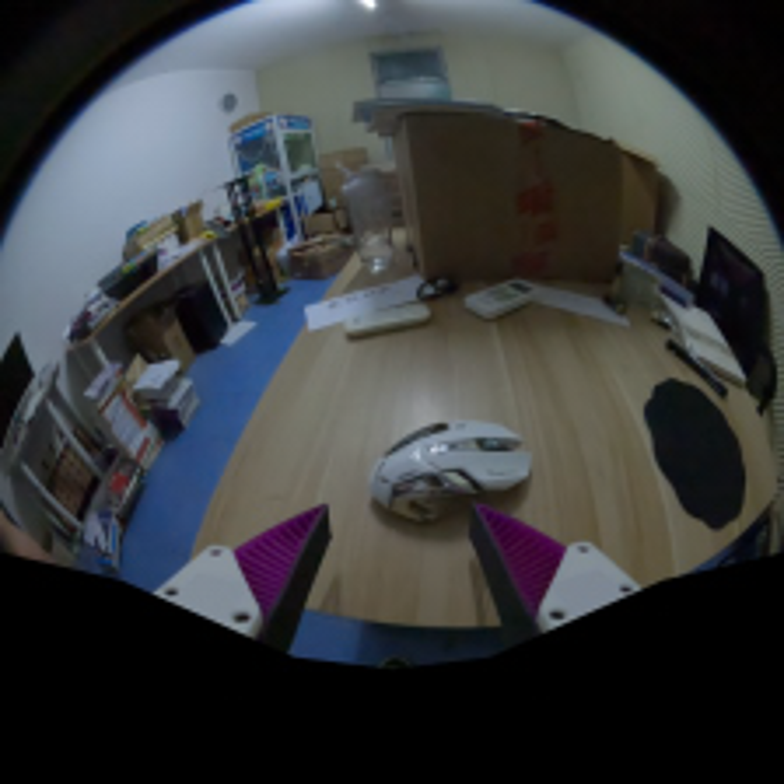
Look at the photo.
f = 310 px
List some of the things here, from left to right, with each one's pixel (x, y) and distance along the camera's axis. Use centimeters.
1. large cardboard box: [155, 334]; 150.3 cm
2. large cardboard box: [190, 222]; 168.4 cm
3. large cardboard box: [309, 260]; 249.0 cm
4. large cardboard box: [316, 225]; 283.0 cm
5. white paper sheet: [327, 313]; 48.6 cm
6. large cardboard box: [330, 166]; 255.9 cm
7. clear plastic bottle: [369, 201]; 48.7 cm
8. white remote control: [379, 320]; 41.9 cm
9. large cardboard box: [390, 176]; 76.7 cm
10. white computer mouse: [435, 463]; 21.0 cm
11. large cardboard box: [484, 194]; 39.6 cm
12. white calculator: [509, 295]; 42.2 cm
13. white paper sheet: [589, 306]; 41.8 cm

